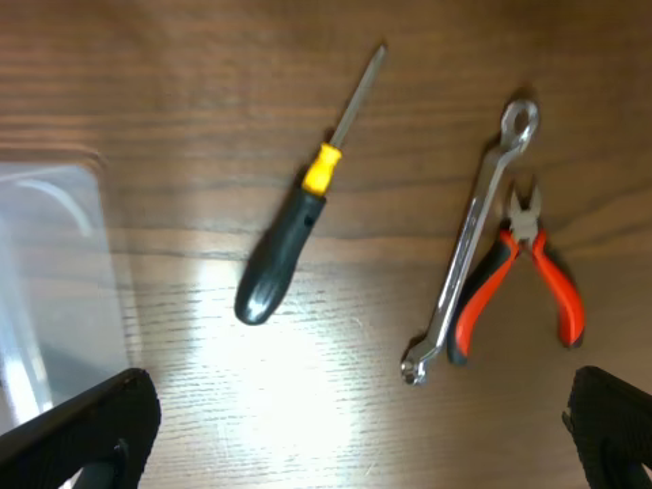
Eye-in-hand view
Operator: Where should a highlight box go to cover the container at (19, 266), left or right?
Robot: Left.
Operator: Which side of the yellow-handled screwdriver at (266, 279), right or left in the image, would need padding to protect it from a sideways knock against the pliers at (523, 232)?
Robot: Right.
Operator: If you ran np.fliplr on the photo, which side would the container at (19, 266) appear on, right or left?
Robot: Right.
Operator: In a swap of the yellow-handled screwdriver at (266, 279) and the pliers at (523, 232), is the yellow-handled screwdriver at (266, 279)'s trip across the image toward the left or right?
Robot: Right.
